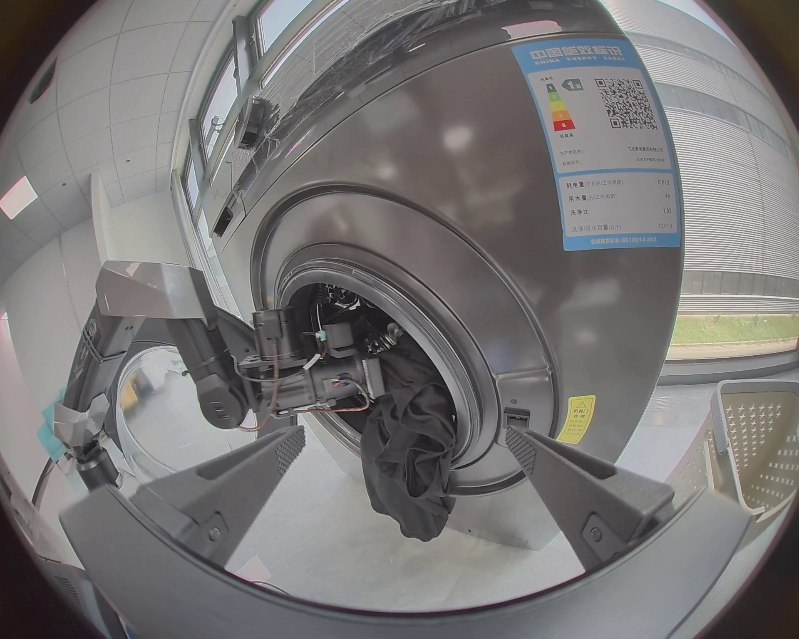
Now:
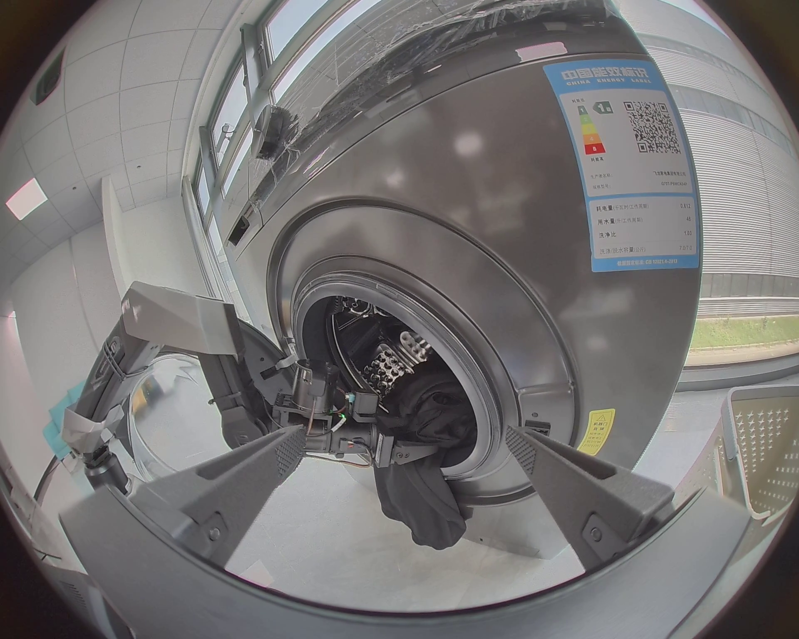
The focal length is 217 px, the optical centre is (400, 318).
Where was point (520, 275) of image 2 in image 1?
[496, 259]
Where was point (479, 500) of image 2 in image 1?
[464, 490]
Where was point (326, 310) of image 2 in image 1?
[309, 300]
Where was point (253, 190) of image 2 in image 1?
[235, 180]
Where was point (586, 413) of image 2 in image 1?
[565, 399]
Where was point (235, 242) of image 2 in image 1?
[220, 234]
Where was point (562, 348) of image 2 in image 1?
[540, 334]
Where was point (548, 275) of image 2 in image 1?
[524, 258]
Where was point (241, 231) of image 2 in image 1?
[226, 222]
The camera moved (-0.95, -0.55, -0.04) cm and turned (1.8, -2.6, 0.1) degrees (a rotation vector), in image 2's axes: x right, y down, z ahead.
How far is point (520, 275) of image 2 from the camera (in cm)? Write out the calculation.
In image 1: (496, 259)
Lens distortion: too large to triangulate
Depth by eye: about 11.3 cm
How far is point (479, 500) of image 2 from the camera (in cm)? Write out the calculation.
In image 1: (464, 490)
Lens distortion: too large to triangulate
Depth by eye: about 24.6 cm
